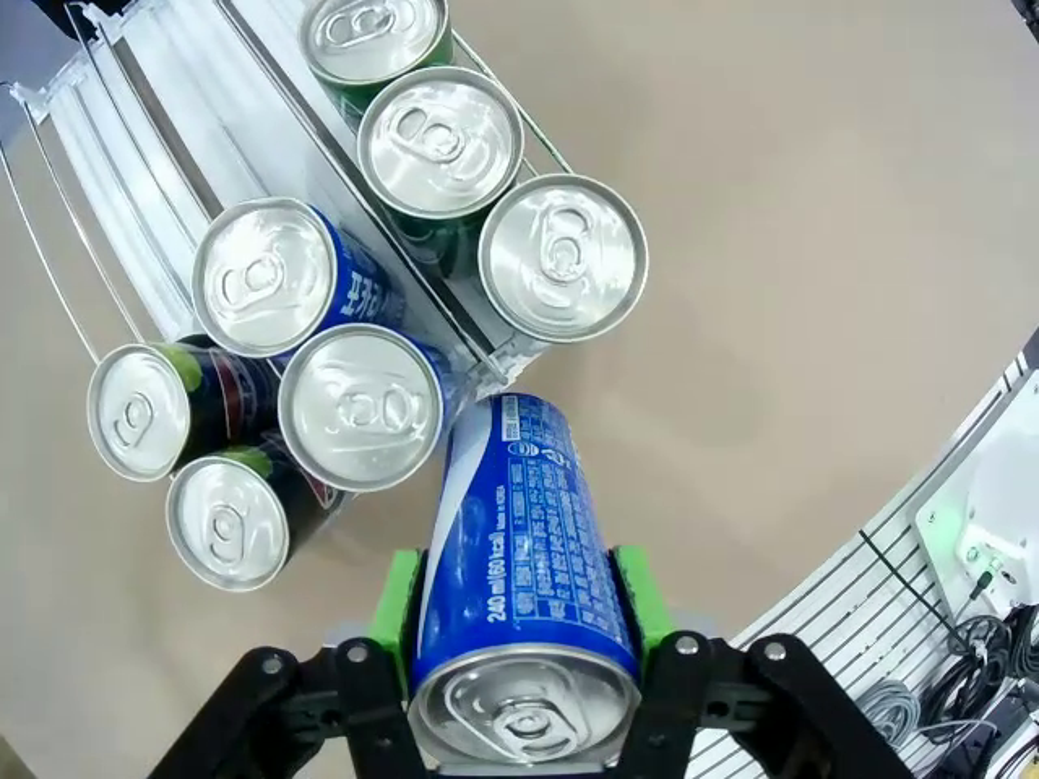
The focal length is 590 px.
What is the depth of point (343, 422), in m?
0.17
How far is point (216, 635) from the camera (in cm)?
32.6
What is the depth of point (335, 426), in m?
0.17
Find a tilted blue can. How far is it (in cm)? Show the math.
Location: (515, 536)
Edge pixels: (422, 584), (616, 584)
Size in pixels = 616 - 422 = 194 px
Real size ≈ 4.3 cm
Distance from the camera = focal length · real size / size in pixels = 590 · 4.3 / 194 = 13.1 cm
